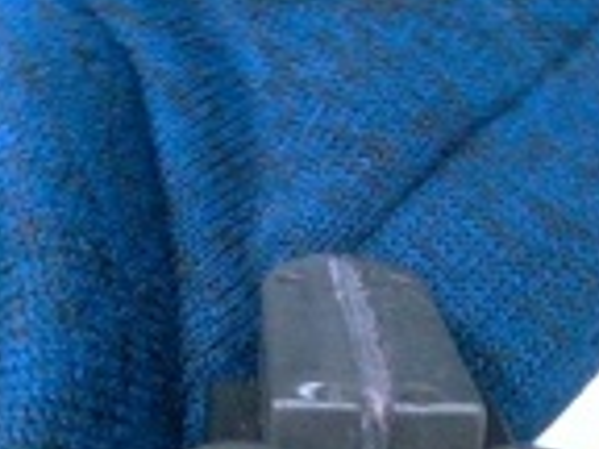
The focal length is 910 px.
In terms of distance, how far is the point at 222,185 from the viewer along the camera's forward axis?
105 mm

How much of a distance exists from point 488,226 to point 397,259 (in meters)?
0.011

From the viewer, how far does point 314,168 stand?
0.340ft

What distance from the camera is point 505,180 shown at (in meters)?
0.107

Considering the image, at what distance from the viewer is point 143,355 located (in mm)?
94

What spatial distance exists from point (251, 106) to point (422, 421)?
1.96 inches

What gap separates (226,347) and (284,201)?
0.058 ft

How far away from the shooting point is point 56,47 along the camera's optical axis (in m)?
0.111

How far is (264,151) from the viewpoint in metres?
0.107

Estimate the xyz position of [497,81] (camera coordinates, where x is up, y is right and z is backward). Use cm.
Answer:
(1.8, 2.4, -11.5)

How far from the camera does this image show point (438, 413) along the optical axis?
76mm

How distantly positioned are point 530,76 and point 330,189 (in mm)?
33

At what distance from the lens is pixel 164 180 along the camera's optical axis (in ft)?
0.353

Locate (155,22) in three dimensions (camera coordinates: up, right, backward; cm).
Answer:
(2.8, -2.0, -12.7)

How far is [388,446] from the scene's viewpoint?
76mm

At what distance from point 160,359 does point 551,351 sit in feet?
0.135

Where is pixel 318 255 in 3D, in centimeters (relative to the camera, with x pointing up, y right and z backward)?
(-0.3, 0.2, -9.9)

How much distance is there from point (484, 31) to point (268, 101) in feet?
0.109
